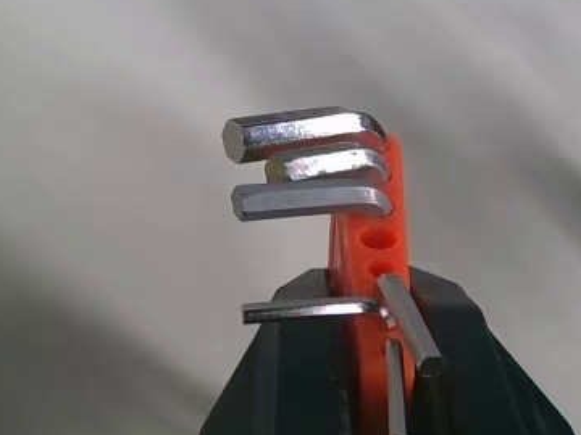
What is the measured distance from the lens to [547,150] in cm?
30.9

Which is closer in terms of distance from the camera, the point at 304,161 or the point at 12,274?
the point at 304,161

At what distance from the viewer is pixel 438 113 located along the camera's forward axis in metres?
0.26

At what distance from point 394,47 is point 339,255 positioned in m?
0.20

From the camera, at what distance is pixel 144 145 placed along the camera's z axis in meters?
0.15

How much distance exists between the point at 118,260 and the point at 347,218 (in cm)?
6.3

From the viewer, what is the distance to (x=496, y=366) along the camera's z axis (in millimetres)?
70

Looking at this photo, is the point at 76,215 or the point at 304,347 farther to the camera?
the point at 76,215

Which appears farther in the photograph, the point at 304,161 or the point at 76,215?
the point at 76,215

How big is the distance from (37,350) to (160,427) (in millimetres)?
26

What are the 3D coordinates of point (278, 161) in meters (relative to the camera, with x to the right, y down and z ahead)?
(-0.001, -0.007, 0.080)

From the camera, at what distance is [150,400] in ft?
0.39

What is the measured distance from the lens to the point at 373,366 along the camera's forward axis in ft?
0.24

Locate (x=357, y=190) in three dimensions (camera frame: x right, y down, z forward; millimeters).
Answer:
(8, -3, 80)

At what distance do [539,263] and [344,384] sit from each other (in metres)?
0.19

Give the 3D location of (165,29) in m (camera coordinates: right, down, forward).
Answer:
(-0.036, -0.054, 0.187)

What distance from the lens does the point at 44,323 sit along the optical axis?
0.376 ft

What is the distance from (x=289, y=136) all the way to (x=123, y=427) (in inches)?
2.50

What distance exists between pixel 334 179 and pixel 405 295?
0.057ft

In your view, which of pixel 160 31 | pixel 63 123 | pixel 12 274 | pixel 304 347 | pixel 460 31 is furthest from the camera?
pixel 460 31

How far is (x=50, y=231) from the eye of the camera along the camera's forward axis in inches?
4.94

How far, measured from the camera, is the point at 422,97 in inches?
10.27

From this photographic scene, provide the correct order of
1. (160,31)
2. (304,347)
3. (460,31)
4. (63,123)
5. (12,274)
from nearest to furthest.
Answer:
(304,347) → (12,274) → (63,123) → (160,31) → (460,31)
